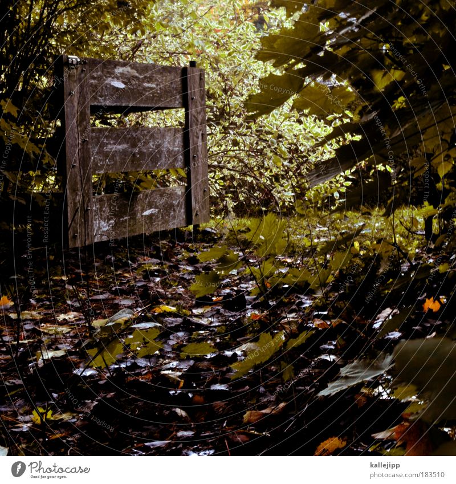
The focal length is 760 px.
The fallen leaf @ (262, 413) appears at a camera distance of 1.777 metres.
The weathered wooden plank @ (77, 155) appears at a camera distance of 3.702 metres.
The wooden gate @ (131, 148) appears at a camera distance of 3.957 metres.
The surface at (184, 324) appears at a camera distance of 2.523 metres.
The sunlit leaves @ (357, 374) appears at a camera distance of 1.250 metres.
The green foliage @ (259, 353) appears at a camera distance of 1.650 metres.
